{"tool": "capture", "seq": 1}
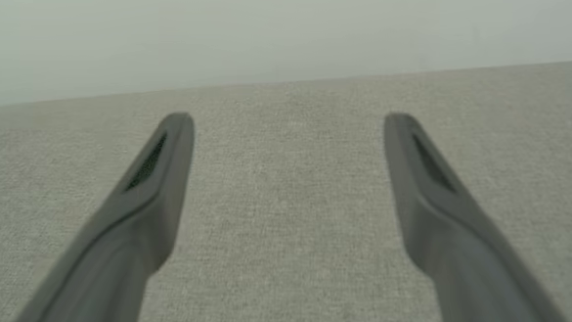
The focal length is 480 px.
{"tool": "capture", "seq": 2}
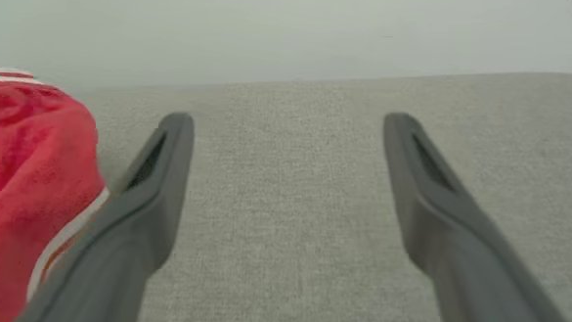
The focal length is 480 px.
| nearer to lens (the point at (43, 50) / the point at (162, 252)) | the point at (162, 252) |
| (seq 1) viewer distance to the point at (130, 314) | 3.0 inches |
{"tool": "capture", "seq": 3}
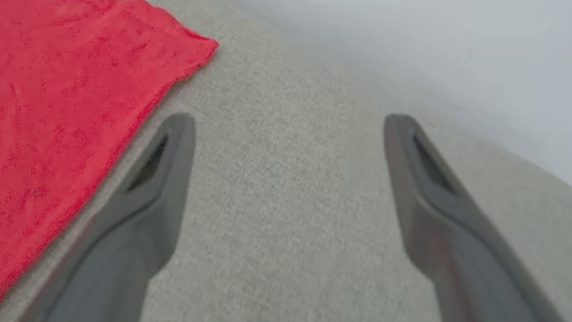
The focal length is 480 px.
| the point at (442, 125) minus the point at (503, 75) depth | -4.4 inches |
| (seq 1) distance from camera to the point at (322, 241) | 11.2 inches |
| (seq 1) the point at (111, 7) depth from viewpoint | 25.4 inches |
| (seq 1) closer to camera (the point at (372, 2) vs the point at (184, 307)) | the point at (184, 307) |
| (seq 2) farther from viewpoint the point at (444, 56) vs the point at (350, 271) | the point at (444, 56) |
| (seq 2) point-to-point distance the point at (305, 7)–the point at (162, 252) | 20.0 inches |
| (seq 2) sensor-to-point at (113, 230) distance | 3.1 inches |
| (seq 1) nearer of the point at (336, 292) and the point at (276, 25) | the point at (336, 292) |
